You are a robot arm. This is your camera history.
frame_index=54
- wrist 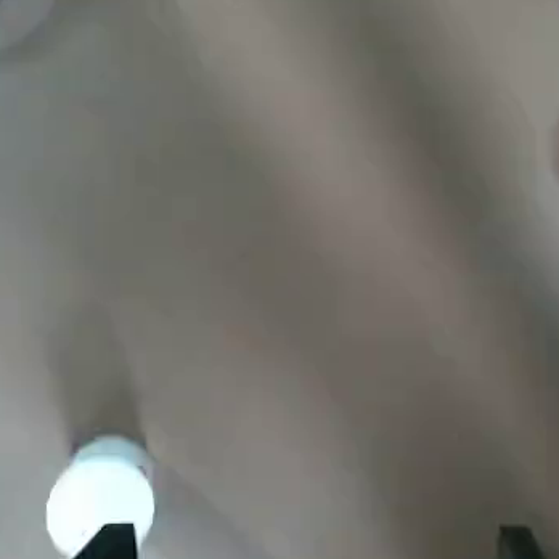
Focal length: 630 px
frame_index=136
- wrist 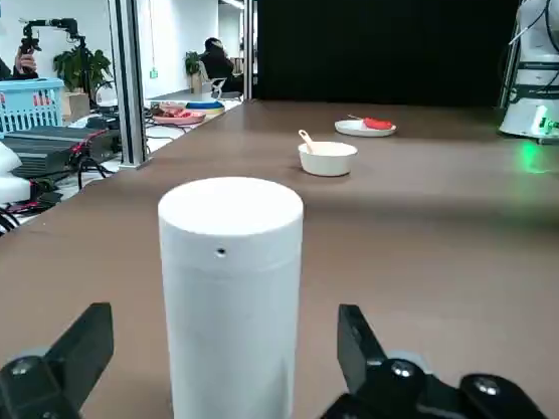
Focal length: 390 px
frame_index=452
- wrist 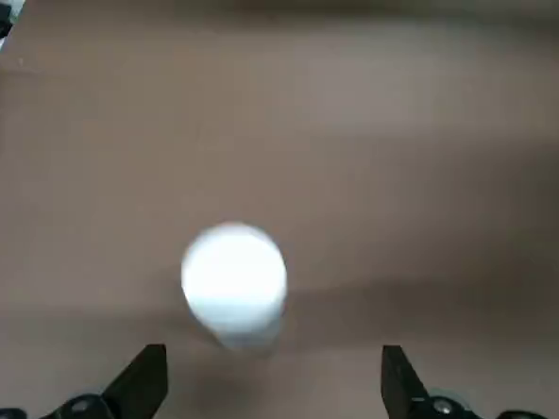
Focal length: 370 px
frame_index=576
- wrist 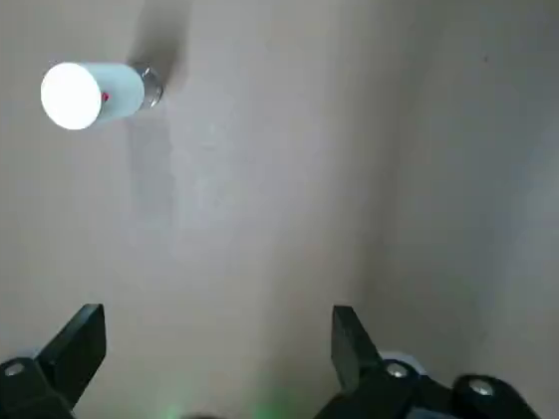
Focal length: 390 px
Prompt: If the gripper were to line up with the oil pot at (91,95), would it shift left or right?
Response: left

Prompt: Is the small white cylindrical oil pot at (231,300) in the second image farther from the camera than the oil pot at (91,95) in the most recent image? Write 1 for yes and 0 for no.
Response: 0

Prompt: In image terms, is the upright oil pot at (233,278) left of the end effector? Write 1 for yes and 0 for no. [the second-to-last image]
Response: 1

